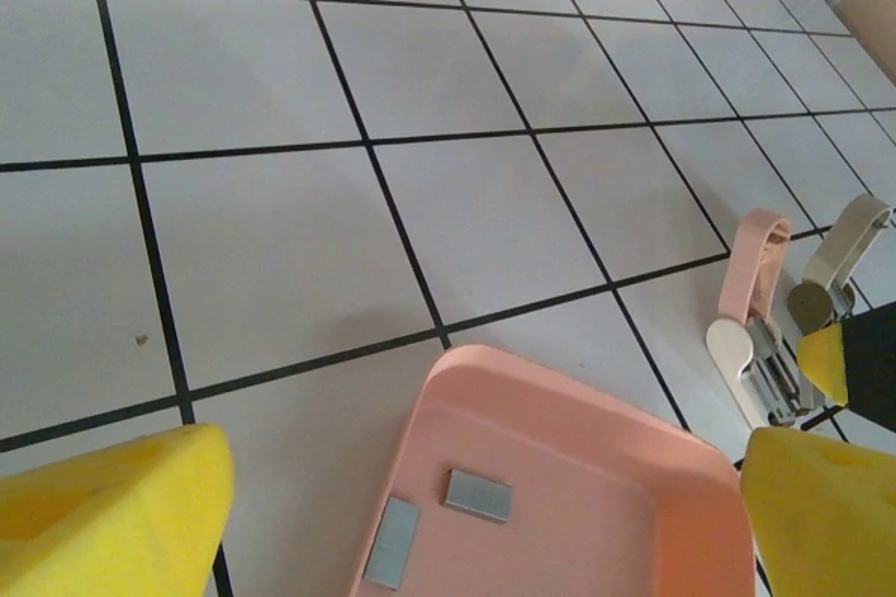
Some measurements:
the pink tray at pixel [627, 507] depth along approach from the gripper tips ... 10 centimetres
gripper lateral delta to the pink tray ... 6 centimetres to the right
